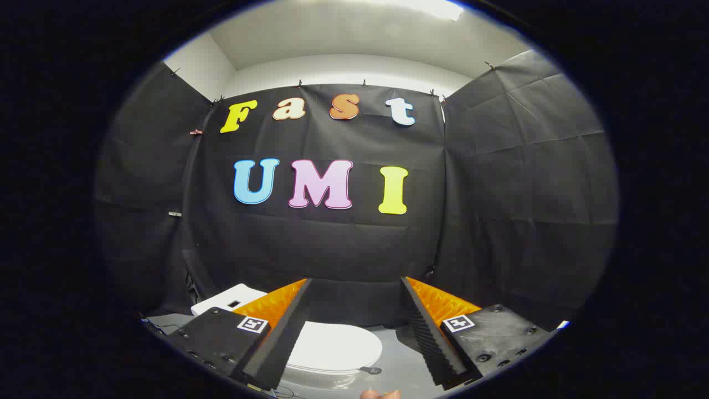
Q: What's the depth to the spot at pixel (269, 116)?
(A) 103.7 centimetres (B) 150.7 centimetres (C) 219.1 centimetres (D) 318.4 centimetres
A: A
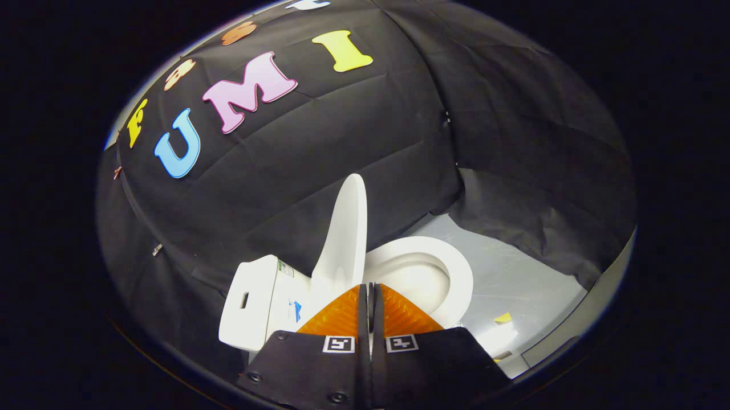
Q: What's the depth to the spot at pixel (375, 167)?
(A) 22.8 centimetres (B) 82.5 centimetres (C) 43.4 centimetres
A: B
